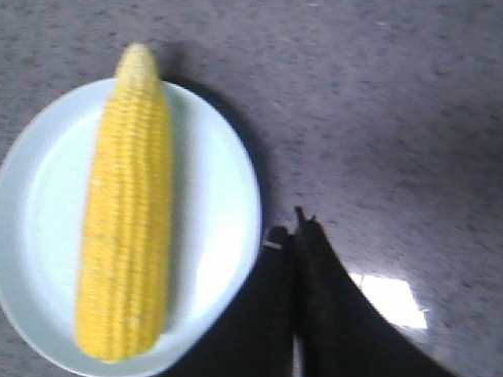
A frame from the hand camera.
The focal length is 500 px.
The span of the corn from edge to edge is 0.046 meters.
The maximum extent of the corn is roughly 0.180 meters.
Of the plate and the corn, the shallower in depth is the corn.
